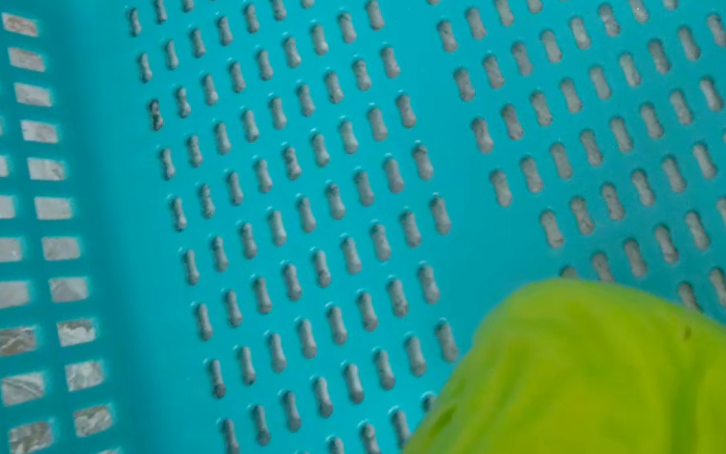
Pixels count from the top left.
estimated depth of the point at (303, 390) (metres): 0.189
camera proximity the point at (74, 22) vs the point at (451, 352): point at (451, 352)
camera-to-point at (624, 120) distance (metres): 0.160
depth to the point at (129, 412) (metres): 0.199
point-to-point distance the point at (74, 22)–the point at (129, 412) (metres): 0.112
